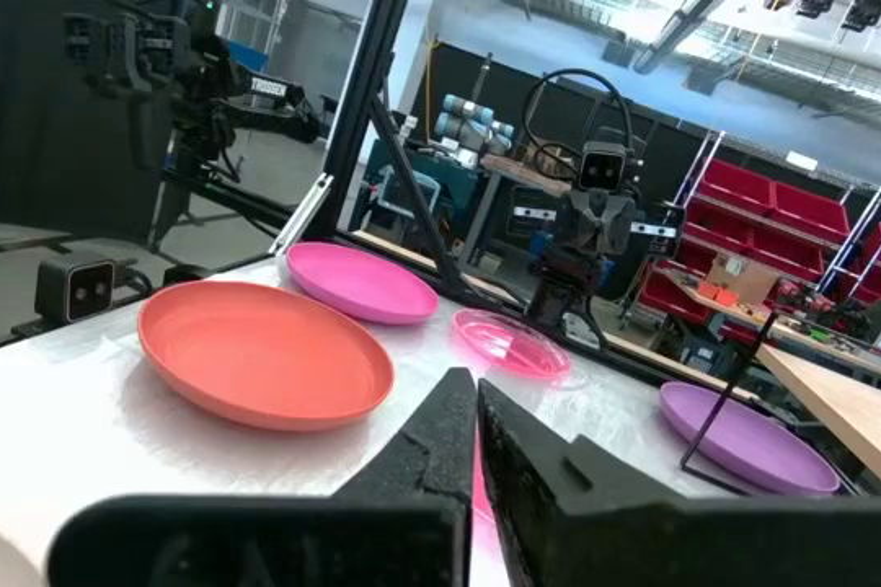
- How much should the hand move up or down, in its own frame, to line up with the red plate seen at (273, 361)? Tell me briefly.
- Move 14.8cm down.
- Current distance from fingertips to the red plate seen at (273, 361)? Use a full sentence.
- The separation between the fingertips and the red plate seen at (273, 361) measures 35.3cm.
